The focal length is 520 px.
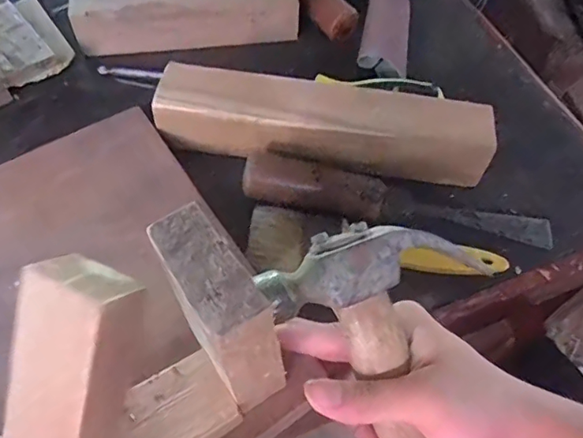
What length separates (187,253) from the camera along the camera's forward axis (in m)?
0.209

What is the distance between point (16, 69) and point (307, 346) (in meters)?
0.323

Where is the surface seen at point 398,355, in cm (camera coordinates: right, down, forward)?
(5.5, 7.0, 26.6)

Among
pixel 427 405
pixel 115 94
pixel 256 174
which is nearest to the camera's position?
pixel 427 405

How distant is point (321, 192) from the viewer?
365 millimetres

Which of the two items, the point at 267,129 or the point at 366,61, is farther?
the point at 366,61

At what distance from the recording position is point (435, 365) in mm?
264

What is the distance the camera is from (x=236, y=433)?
279 millimetres

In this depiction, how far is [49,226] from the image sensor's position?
346mm

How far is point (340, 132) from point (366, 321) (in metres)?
0.157

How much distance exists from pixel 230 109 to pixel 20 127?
187 mm

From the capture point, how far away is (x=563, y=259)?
1.225ft

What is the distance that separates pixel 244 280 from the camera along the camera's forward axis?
202 millimetres

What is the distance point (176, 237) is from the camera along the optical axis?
0.214m

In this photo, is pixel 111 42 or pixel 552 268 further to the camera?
pixel 111 42

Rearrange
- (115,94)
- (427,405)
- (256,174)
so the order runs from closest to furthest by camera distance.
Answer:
(427,405)
(256,174)
(115,94)

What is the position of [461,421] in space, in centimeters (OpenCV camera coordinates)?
(8.3, 9.8, 25.0)

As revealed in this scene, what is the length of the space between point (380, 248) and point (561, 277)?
18.9 cm

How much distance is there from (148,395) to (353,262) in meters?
0.127

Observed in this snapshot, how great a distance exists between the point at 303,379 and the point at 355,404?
47 millimetres

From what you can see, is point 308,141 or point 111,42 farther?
point 111,42

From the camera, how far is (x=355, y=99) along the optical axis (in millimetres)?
382

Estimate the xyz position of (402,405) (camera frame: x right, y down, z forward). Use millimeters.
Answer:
(54, 91, 250)
